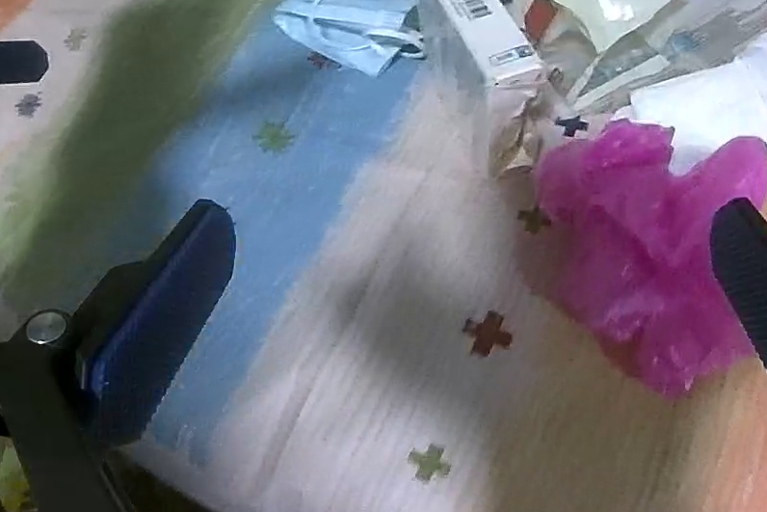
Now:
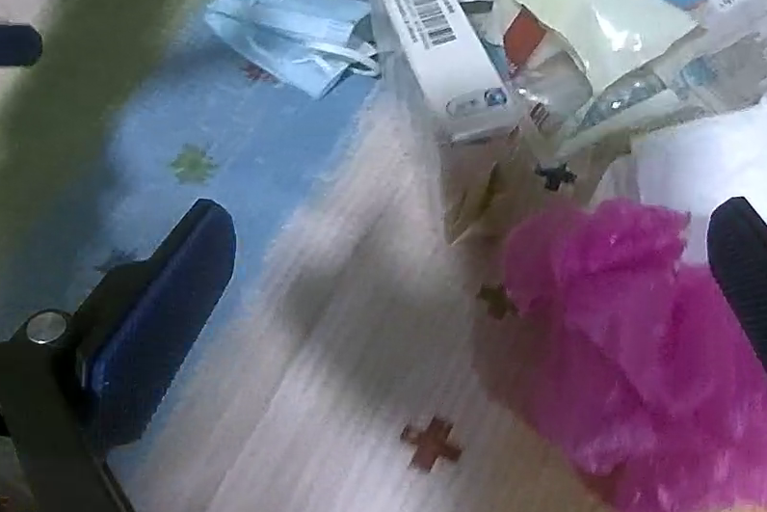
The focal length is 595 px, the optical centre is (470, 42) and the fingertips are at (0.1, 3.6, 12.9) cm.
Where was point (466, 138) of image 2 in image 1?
[505, 80]
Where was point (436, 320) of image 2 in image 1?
[485, 238]
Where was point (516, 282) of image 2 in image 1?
[548, 196]
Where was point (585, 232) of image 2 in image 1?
[597, 142]
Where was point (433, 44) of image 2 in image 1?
[474, 18]
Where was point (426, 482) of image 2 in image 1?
[484, 366]
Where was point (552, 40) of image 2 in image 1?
[562, 17]
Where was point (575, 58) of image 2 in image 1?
[582, 28]
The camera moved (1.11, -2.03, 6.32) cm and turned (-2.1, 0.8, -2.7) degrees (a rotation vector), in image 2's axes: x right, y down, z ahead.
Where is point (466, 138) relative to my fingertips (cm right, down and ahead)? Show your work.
In image 1: (505, 80)
Lens distortion: small
With the camera's turn undone = (505, 80) rotated by (2.1, -0.8, 2.7) degrees = (495, 60)
Disparity in y = 60 - 138 = -78 px
Pixels from centre = 60 - 42 = 18 px
Depth = (focal length * move down - pixels from centre * move ahead) / disparity = (595 * (-2.03) - 18 * 6.32) / (-78) = (-1207.85 - 113.76) / (-78) = -1321.61 / (-78) = 16.9 cm
Right of the camera = (x - centre x) * depth / focal length = (466 - 470) * 16.9 / 595 = -0.1 cm
Down from the camera = (y - centre y) * depth / focal length = (138 - 42) * 16.9 / 595 = 2.7 cm
From the fingertips = (right, down, depth) - fingertips = (-0.1, 2.7, 16.9) - (0.1, 3.6, 12.9) = (-0.2, -0.9, 4.0) cm
Between the fingers? no
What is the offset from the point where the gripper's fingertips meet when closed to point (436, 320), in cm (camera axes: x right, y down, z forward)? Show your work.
In image 1: (485, 238)
Lens distortion: too large to triangulate
Estimated depth ~ 19.2 cm
Right of the camera ~ -1.2 cm
Down from the camera ~ 9.7 cm
From the fingertips = (right, down, depth) - fingertips = (-1.2, 9.7, 19.2) - (0.1, 3.6, 12.9) = (-1.3, 6.1, 6.3) cm
Between the fingers? no
